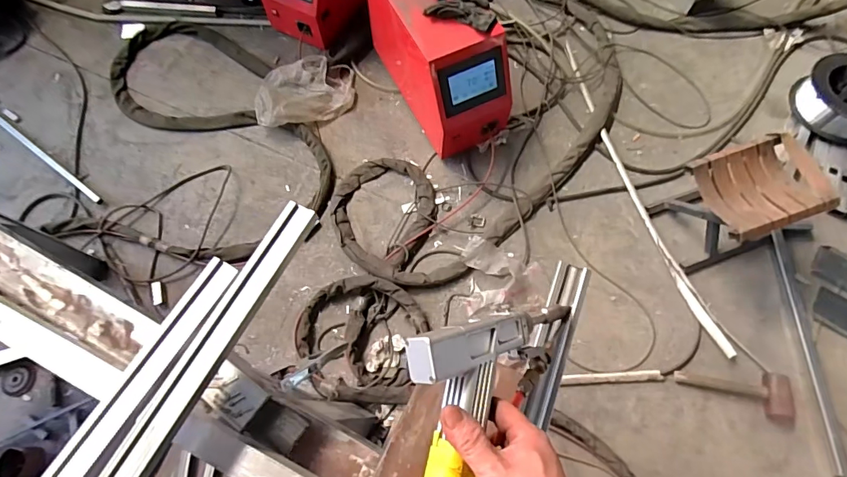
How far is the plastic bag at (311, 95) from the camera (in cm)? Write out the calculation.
Edges: (254, 103), (356, 91)
Real span: about 36.7 cm
Span in the image = sqrt((356 - 254)^2 + (103 - 91)^2) = 103 px
Focal length: about 450 px
Distance from the camera = focal length * real span / span in the image = 450 * 36.7 / 103 = 160.3 cm
